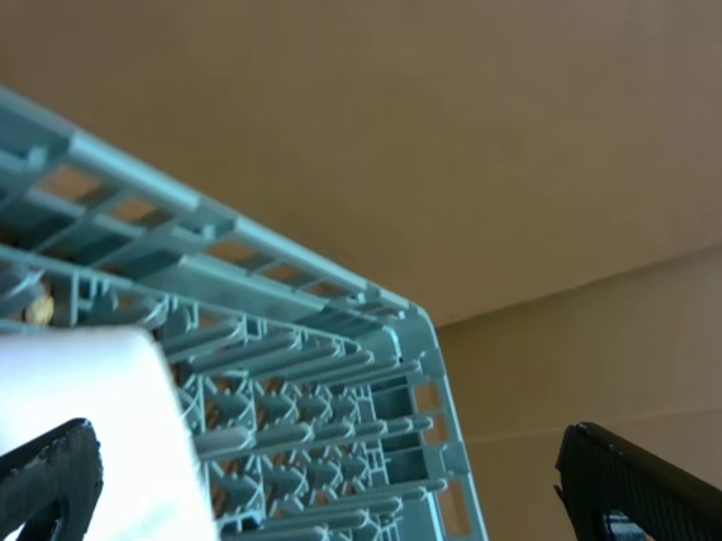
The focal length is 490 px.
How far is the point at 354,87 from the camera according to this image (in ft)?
0.99

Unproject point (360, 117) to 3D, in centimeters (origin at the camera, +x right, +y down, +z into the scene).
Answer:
(-0.1, -10.2, 32.7)

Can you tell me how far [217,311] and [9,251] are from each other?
146 millimetres

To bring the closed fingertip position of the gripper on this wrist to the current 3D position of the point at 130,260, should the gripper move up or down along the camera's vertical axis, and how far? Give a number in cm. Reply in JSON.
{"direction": "up", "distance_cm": 4.0}

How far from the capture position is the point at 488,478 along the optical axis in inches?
27.83

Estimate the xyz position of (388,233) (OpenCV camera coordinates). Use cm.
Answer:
(2.6, -3.6, 48.1)

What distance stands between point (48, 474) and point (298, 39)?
245 millimetres

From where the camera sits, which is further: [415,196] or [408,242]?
[408,242]

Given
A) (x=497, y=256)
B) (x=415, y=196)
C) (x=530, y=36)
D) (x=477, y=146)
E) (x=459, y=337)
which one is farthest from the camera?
(x=459, y=337)

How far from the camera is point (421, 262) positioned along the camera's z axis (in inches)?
21.43

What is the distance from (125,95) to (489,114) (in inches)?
9.40

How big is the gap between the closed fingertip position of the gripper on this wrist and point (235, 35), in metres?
0.23

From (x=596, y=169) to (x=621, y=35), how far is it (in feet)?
0.50

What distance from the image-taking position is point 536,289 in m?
0.66

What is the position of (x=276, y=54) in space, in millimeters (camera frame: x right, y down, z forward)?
(-47, -120, 268)

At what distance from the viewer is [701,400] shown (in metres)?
0.63

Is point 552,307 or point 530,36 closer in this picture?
point 530,36

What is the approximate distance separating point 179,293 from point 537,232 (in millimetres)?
375

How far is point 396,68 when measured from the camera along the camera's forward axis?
29.3 cm

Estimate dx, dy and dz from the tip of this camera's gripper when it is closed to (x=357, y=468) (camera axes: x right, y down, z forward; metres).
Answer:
(0.002, 0.144, 0.346)

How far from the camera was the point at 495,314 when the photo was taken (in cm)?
77.4

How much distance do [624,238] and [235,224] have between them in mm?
472

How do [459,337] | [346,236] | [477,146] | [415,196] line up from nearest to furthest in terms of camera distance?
[477,146] < [415,196] < [346,236] < [459,337]

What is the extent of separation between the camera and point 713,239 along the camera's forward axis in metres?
0.60

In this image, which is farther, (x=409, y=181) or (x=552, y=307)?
(x=552, y=307)

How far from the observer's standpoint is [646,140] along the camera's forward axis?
16.12 inches

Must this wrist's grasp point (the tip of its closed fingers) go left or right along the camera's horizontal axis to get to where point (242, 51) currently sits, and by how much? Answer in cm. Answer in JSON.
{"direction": "left", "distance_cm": 5.8}
